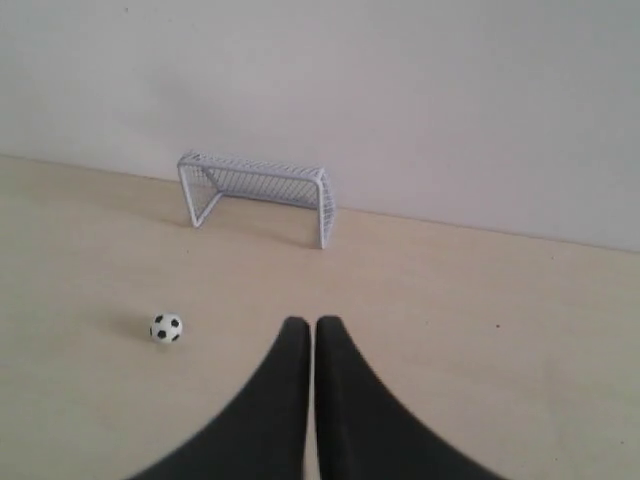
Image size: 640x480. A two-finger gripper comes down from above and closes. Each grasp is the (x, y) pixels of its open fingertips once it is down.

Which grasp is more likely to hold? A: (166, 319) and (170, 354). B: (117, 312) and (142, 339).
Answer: A

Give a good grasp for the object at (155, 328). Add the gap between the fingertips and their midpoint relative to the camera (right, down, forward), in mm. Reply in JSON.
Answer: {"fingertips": [[145, 346], [192, 326]], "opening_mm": 55, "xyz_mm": [-173, 136, 576]}

